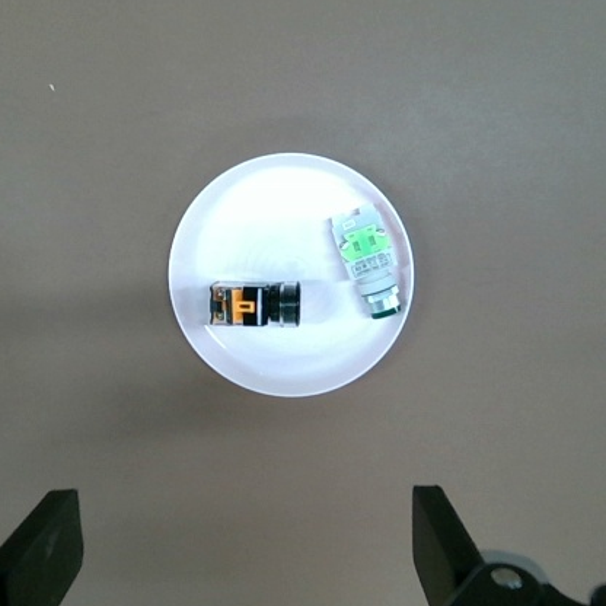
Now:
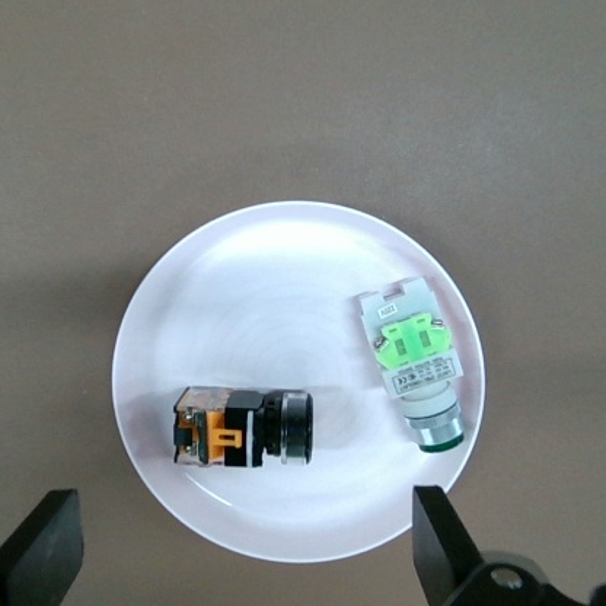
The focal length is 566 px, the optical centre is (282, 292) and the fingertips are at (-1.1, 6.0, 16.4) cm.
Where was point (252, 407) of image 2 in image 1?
[261, 286]
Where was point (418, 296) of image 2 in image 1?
[369, 214]
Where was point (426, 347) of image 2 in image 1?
[373, 246]
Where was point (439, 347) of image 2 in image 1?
[381, 246]
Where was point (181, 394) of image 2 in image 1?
[213, 284]
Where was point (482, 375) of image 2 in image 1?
[412, 269]
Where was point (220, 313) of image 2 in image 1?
[239, 231]
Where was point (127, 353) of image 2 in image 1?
[178, 257]
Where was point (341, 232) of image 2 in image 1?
[320, 175]
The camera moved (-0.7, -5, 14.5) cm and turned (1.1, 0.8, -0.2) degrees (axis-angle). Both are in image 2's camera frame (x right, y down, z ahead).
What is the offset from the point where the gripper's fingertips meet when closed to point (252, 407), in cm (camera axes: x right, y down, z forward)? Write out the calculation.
Same point in image 1: (261, 286)
Lens distortion: small
Corrected for the turn = (261, 286) rotated by (-1.1, -0.8, 0.2) degrees = (253, 297)
Disparity in y = 297 - 407 = -110 px
Pixels from centre = 297 - 292 = 5 px
Depth = (focal length * move down - pixels from centre * move ahead) / disparity = (566 * (-5) - 5 * 14.5) / (-110) = (-2830 - 72.5) / (-110) = -2902.5 / (-110) = 26.4 cm
Right of the camera = (x - centre x) * depth / focal length = (252 - 282) * 26.4 / 566 = -1.4 cm
Down from the camera = (y - centre y) * depth / focal length = (407 - 292) * 26.4 / 566 = 5.4 cm
From the fingertips = (right, down, depth) - fingertips = (-1.4, 5.4, 26.4) - (-1.1, 6.0, 16.4) = (-0.3, -0.6, 10.0) cm
Would closing now pinch that exact spot? no
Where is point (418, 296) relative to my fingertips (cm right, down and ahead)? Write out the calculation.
Same point in image 1: (369, 214)
Lens distortion: small
Corrected for the turn = (369, 214) rotated by (-1.1, -0.8, 0.2) degrees = (361, 225)
Disparity in y = 225 - 296 = -71 px
Pixels from centre = 225 - 292 = -67 px
Depth = (focal length * move down - pixels from centre * move ahead) / disparity = (566 * (-5) - (-67) * 14.5) / (-71) = (-2830 - (-971.5)) / (-71) = -1858.5 / (-71) = 26.2 cm
Right of the camera = (x - centre x) * depth / focal length = (418 - 282) * 26.2 / 566 = 6.3 cm
Down from the camera = (y - centre y) * depth / focal length = (296 - 292) * 26.2 / 566 = 0.2 cm
From the fingertips = (right, down, depth) - fingertips = (6.3, 0.2, 26.2) - (-1.1, 6.0, 16.4) = (7.4, -5.8, 9.8) cm
Would closing now pinch that exact spot? no
